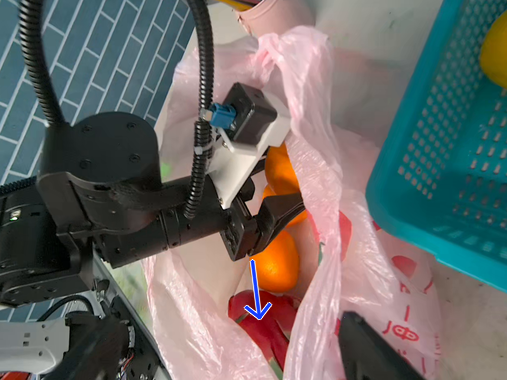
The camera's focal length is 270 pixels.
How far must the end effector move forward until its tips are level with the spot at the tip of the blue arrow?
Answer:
139mm
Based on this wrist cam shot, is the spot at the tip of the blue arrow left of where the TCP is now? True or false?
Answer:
False
